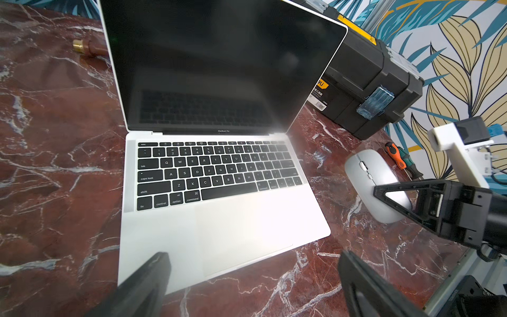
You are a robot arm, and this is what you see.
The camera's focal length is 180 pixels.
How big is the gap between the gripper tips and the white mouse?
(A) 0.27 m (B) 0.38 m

A

